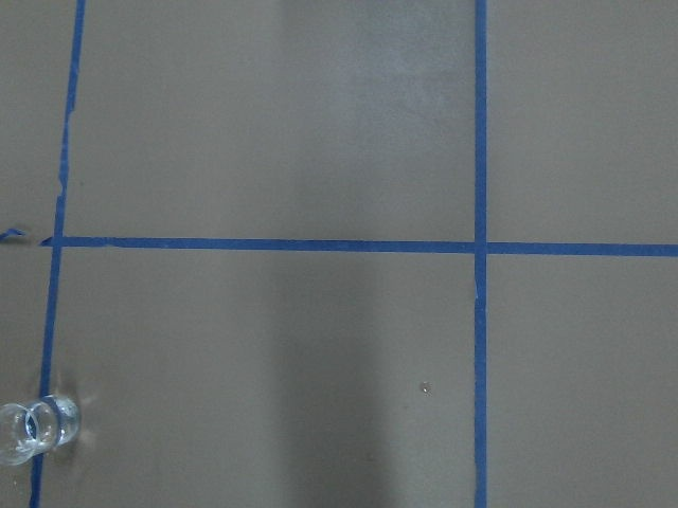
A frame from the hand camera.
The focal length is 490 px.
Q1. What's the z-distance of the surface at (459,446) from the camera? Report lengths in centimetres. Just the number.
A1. 41.3

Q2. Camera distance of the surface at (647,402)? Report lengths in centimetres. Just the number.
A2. 39.9

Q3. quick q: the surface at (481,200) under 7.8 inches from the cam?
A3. no

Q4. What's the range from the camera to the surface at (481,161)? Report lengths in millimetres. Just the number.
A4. 435

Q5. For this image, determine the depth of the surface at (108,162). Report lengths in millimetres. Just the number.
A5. 481

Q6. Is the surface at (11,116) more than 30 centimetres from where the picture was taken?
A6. yes

